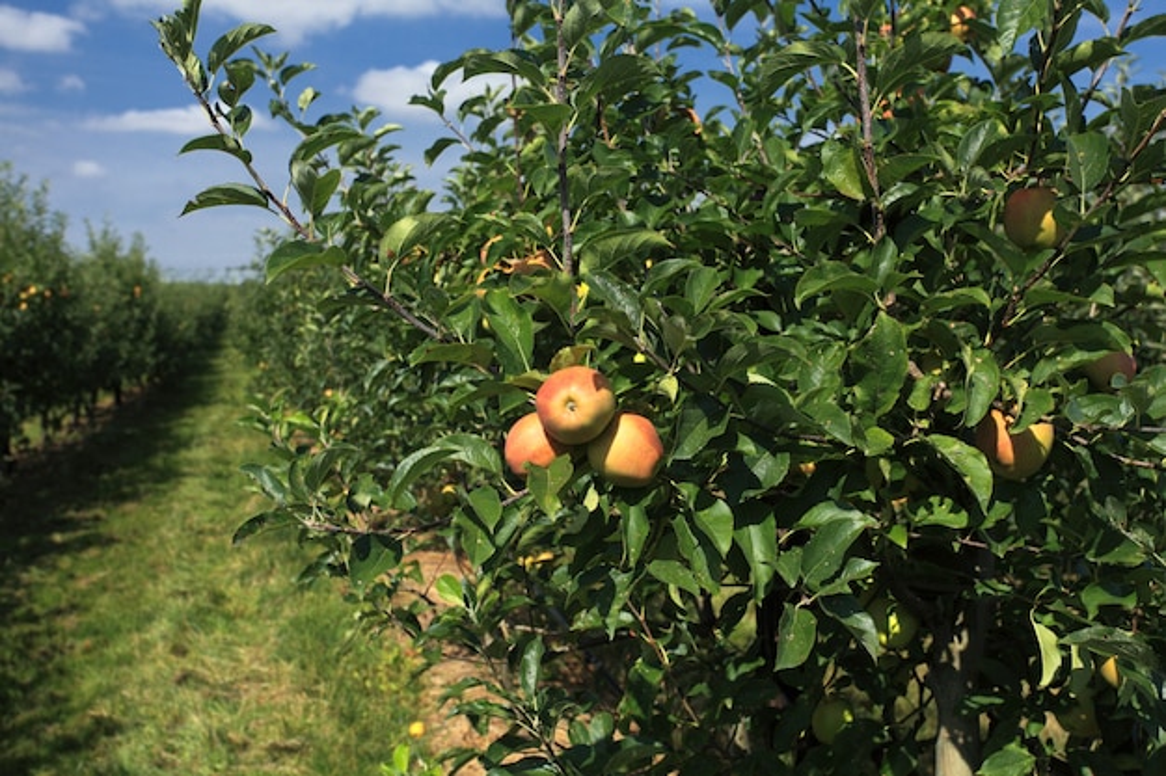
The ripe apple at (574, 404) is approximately 2.8 in in width.
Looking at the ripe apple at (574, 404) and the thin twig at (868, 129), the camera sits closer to the ripe apple.
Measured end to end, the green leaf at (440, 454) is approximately 4.0 in.
